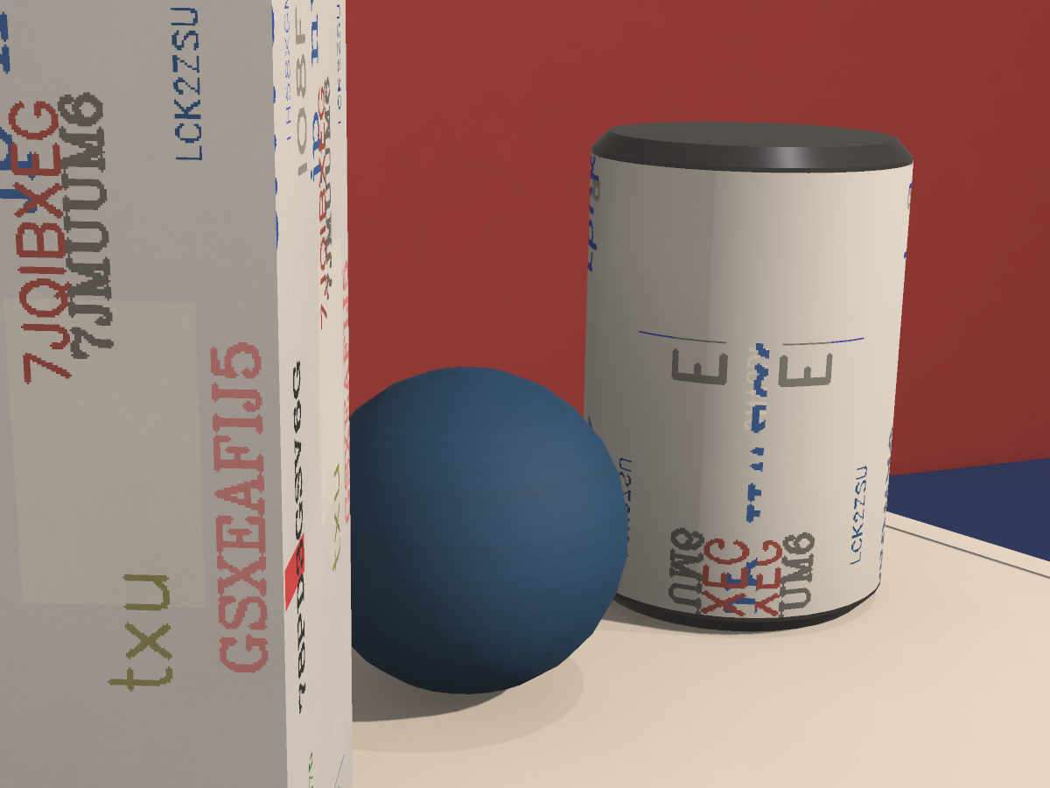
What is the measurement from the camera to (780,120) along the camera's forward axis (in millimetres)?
3096

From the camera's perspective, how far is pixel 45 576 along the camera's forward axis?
0.211m

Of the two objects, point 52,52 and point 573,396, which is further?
point 573,396

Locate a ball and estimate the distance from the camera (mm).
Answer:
(479, 530), 296 mm

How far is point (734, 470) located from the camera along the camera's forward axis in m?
0.351

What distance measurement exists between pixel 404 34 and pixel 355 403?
66.2 cm

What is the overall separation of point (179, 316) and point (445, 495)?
103 millimetres

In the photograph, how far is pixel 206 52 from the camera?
0.637 feet

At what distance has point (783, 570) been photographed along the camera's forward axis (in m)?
0.358

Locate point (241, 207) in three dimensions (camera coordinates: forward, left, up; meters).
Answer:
(0.199, 0.035, 0.023)

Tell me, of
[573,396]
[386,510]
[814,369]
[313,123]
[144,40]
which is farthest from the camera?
[573,396]

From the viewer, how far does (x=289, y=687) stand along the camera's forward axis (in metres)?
0.217

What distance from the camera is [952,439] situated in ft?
11.285

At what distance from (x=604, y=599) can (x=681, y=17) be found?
2.766 m

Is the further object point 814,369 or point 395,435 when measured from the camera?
point 814,369

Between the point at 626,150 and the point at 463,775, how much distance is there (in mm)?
140

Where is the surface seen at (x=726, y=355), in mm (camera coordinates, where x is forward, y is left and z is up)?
(346, -44, 8)

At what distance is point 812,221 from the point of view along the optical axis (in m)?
0.339
